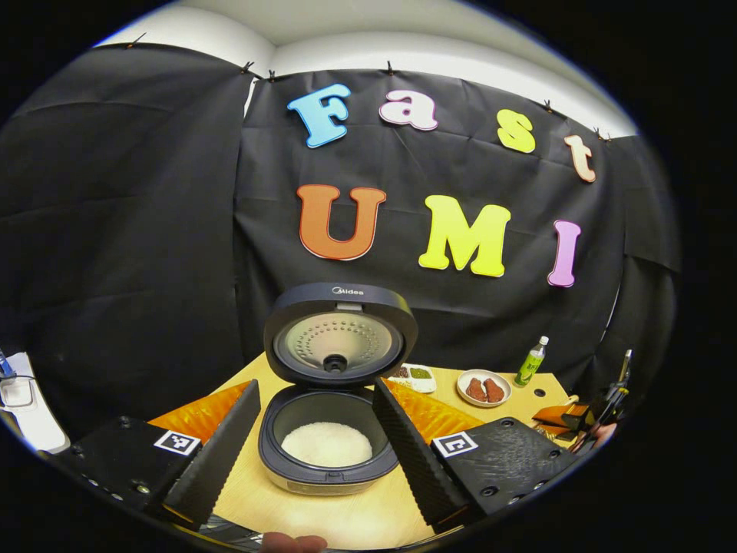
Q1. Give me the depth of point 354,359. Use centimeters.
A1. 38.8

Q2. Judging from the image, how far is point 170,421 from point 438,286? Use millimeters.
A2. 867

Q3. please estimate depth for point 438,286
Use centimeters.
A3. 86.0

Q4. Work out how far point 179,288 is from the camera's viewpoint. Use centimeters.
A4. 65.9

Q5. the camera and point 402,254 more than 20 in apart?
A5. yes

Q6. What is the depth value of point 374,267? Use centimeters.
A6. 86.4

